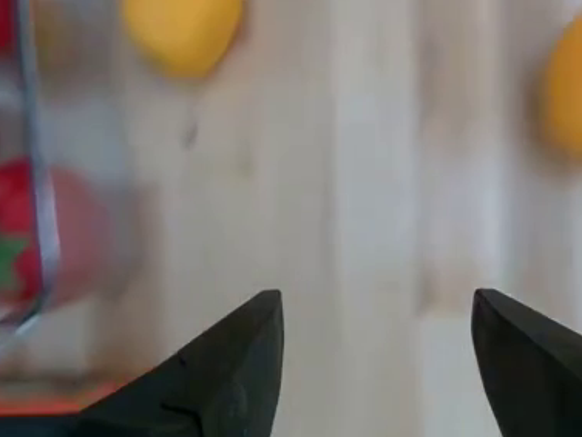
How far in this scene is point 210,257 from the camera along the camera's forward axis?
273mm

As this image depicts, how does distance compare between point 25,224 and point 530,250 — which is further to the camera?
point 530,250

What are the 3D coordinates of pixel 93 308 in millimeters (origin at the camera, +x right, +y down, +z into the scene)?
(-106, 49, 279)

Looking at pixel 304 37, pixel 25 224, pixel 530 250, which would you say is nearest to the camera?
pixel 25 224

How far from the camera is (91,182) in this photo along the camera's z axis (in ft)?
0.935

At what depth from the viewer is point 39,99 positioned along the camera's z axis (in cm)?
29.4

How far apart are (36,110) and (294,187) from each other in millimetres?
153

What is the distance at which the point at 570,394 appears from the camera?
66 millimetres

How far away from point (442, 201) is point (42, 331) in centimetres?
22.7

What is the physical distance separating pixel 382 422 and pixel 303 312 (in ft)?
0.229

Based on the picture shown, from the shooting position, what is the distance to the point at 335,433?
0.256 m

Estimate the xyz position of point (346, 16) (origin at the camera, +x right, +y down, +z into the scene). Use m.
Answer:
(0.031, -0.111, 0.274)

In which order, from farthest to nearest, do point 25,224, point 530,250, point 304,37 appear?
point 304,37 > point 530,250 > point 25,224

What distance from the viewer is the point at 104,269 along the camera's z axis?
11.00 inches

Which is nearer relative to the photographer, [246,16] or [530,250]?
[530,250]

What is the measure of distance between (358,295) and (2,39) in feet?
0.745

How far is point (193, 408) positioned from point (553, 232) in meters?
0.241

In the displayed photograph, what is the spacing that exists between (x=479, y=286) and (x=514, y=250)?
2.6 centimetres

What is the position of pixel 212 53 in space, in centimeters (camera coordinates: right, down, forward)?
(-3.8, -8.2, 25.5)

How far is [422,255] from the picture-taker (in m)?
0.258

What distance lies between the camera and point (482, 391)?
248 mm

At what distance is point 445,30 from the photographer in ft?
0.873
